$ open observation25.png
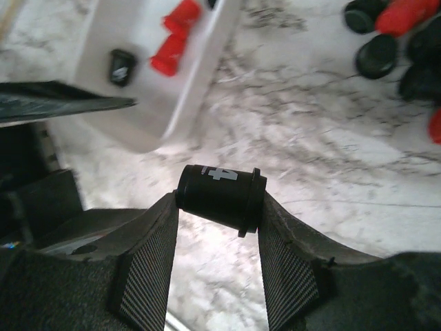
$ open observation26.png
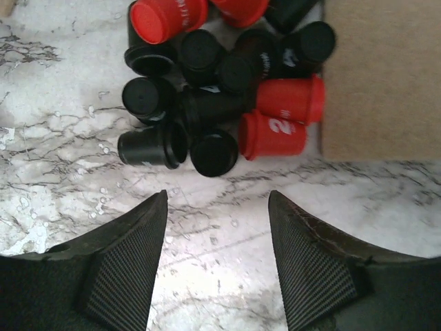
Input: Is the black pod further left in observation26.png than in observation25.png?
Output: no
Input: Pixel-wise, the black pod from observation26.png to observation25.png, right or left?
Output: left
